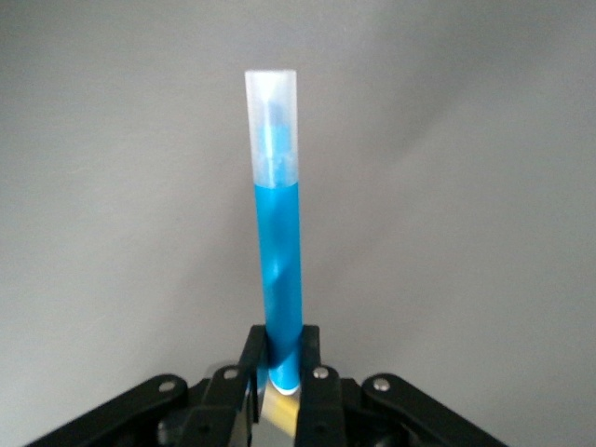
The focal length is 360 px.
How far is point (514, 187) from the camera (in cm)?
30.3
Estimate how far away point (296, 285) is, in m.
0.13
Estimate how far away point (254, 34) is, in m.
0.24
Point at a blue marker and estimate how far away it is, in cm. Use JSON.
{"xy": [270, 88], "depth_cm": 9.6}
